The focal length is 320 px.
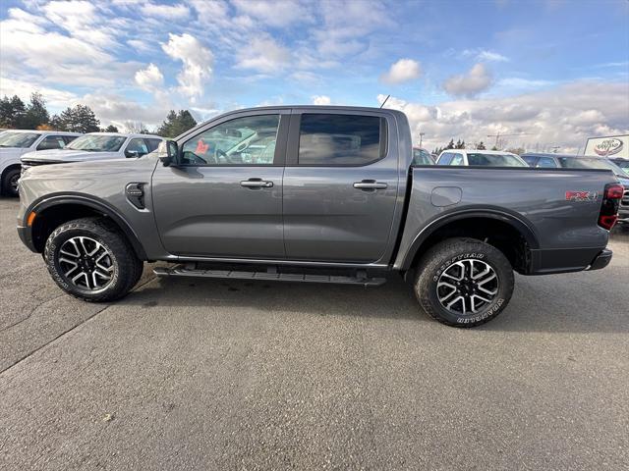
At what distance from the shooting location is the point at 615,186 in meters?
2.68

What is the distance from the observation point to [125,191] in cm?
304

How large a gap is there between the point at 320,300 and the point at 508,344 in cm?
179

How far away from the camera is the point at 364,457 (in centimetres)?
173

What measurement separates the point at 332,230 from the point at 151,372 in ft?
5.93

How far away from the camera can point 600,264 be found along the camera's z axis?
9.50 ft

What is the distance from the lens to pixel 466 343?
9.22 feet

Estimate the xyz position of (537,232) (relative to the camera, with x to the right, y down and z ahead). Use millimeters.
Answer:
(1924, -30, 2803)

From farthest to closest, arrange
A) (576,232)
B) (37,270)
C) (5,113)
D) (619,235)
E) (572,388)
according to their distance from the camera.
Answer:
(5,113)
(619,235)
(37,270)
(576,232)
(572,388)

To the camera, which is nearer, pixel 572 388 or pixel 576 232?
pixel 572 388

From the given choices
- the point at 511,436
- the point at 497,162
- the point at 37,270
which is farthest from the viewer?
the point at 497,162

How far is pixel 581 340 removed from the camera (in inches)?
117

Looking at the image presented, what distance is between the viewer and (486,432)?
192 centimetres

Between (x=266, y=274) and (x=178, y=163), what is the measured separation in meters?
1.33

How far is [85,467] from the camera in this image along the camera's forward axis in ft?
5.36

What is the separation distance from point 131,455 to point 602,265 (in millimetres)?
3847

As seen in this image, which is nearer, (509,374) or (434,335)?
(509,374)

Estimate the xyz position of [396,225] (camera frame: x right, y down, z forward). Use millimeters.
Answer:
(733, -92, 2898)

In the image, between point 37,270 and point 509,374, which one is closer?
point 509,374

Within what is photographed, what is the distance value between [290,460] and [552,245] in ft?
8.89

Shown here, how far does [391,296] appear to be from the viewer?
3.66m

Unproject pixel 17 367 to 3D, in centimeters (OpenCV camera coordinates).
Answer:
(-214, 95, 234)

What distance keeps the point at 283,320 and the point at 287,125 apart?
1.86m
